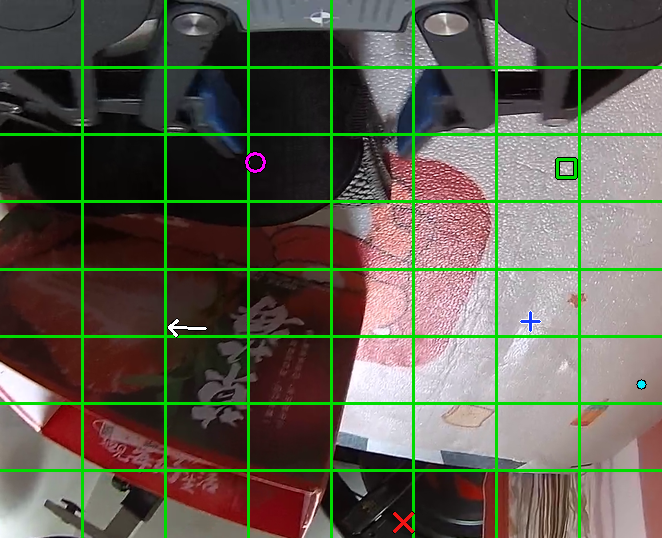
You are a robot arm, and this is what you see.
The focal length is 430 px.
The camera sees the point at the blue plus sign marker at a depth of 25.2cm.
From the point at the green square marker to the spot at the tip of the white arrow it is 22.7cm.
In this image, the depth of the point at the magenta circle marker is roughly 16.5cm.
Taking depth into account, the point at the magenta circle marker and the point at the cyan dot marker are 33.6cm apart.
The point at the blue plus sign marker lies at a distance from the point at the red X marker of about 64.6cm.
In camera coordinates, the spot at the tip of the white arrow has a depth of 23.2cm.
